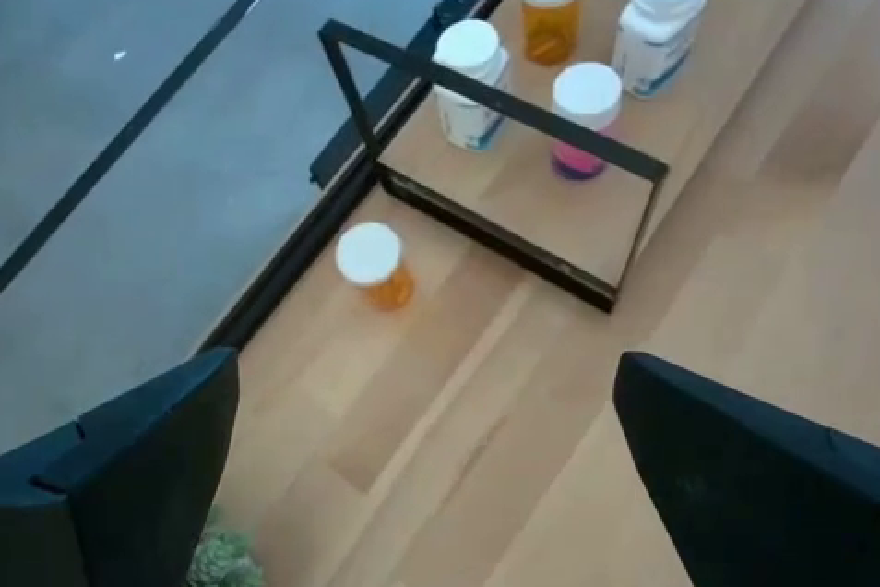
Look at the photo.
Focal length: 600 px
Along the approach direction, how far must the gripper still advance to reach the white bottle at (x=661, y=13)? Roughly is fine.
30 cm.
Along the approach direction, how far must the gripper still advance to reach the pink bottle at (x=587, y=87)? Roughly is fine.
27 cm.
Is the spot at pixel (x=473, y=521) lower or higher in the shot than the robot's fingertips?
Lower.
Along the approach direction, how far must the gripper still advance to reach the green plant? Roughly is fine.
15 cm.
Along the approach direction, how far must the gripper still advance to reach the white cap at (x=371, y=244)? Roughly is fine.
29 cm.
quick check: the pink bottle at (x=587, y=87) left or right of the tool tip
Right.
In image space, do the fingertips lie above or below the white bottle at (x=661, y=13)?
Below.
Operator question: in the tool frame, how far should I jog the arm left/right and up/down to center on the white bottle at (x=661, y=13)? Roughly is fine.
16 cm right, 8 cm up.
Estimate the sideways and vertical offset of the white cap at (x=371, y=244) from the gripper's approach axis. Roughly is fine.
1 cm left, 6 cm down.
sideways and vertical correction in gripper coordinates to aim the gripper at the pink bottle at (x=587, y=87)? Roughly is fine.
11 cm right, 4 cm up.
